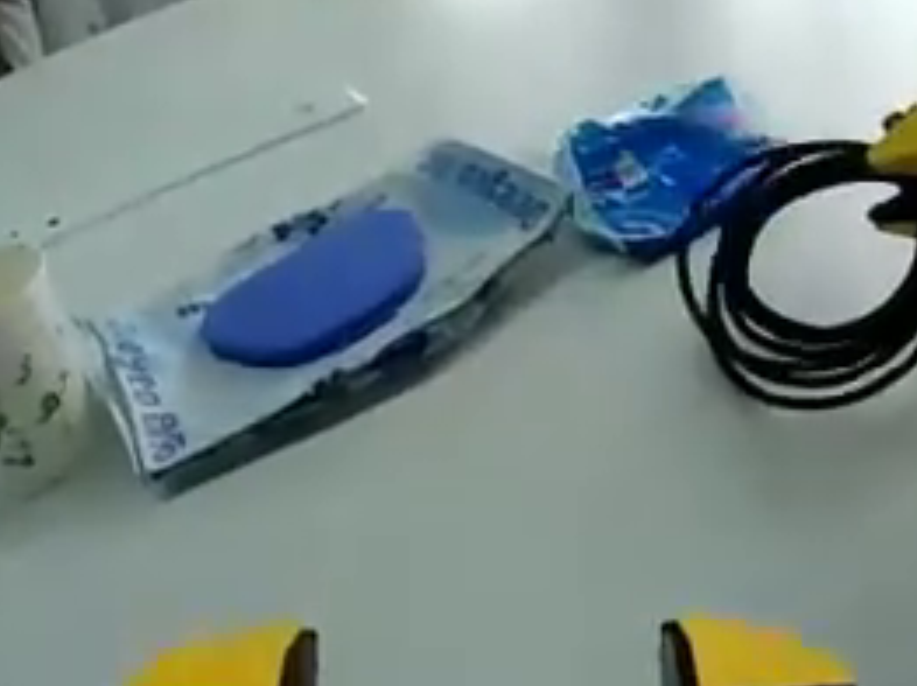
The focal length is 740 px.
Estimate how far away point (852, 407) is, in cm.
24.6
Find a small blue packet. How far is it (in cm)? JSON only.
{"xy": [642, 169], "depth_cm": 36.9}
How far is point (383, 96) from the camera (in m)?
0.514
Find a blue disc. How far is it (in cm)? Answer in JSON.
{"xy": [320, 295], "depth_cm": 31.2}
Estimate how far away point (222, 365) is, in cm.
29.5
